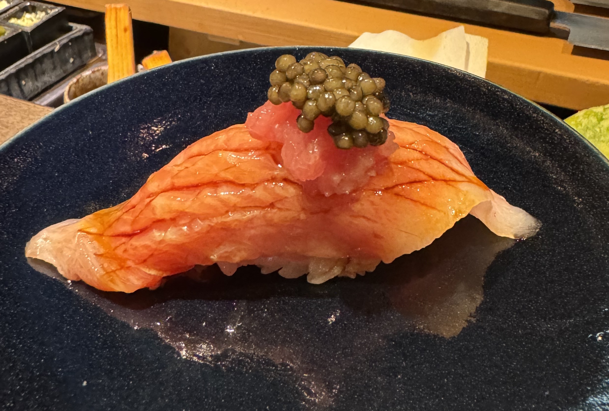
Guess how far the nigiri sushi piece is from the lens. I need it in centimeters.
9.0 cm.
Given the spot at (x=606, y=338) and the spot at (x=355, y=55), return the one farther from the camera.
The spot at (x=355, y=55).
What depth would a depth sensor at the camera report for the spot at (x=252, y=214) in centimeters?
9.0 cm.
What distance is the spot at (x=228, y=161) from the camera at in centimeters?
9.0 cm.
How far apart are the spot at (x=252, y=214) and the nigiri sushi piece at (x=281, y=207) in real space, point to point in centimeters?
0.5 cm.
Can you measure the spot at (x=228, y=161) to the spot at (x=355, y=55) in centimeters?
4.5 cm.
